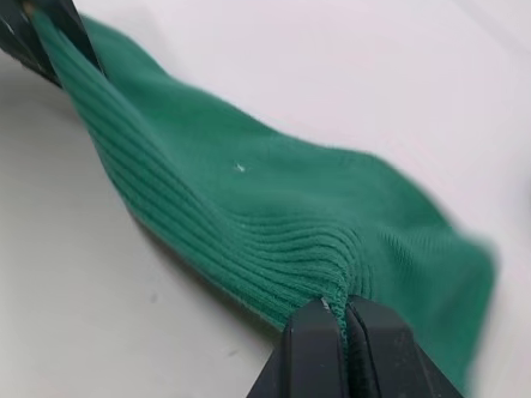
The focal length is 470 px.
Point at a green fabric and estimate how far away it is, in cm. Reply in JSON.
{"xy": [287, 222], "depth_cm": 13.3}
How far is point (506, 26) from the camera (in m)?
0.265
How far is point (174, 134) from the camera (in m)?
0.160
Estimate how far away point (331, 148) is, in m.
0.172
